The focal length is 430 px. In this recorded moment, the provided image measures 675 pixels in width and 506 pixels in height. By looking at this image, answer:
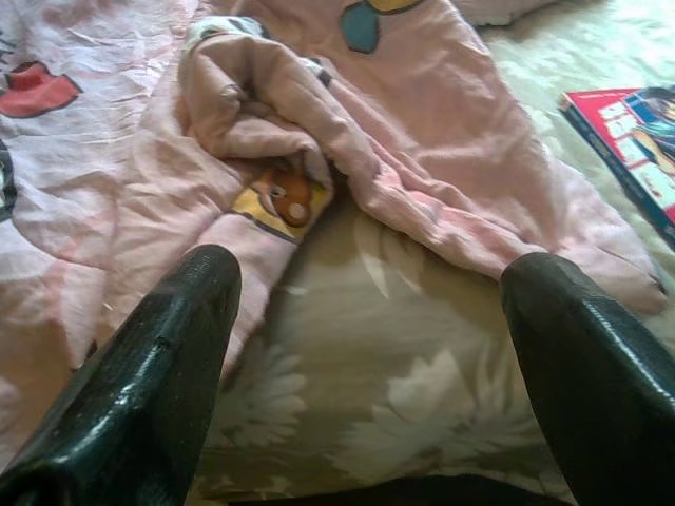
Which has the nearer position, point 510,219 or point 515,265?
point 515,265

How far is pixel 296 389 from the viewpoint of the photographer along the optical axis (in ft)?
0.812

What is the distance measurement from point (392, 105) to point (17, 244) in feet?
0.879

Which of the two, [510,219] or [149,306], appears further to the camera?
[510,219]

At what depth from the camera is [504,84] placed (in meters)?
0.287

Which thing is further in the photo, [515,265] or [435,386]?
[435,386]

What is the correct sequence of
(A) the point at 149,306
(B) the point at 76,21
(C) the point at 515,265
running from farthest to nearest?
(B) the point at 76,21 > (C) the point at 515,265 > (A) the point at 149,306

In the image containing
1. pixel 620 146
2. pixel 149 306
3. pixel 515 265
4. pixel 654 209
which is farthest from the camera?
pixel 620 146

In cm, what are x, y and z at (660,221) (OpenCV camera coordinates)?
(22.4, -2.1, 28.6)

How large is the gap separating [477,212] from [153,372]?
0.249 m

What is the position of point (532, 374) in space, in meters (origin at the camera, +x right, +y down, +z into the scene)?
(0.041, 0.025, 0.087)

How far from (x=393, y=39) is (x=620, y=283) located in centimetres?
23.2

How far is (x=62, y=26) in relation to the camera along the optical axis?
0.380m

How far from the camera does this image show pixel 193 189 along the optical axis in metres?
0.233

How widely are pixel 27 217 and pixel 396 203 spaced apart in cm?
23.4

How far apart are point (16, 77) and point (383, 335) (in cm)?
35.9

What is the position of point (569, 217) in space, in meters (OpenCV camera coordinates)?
(0.150, -0.023, 0.269)

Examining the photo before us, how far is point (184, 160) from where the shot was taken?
241 millimetres

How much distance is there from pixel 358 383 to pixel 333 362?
0.062ft

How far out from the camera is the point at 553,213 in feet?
0.876

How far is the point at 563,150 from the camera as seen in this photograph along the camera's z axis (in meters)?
0.332

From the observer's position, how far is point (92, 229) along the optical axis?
0.259 metres

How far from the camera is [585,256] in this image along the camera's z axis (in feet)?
0.798
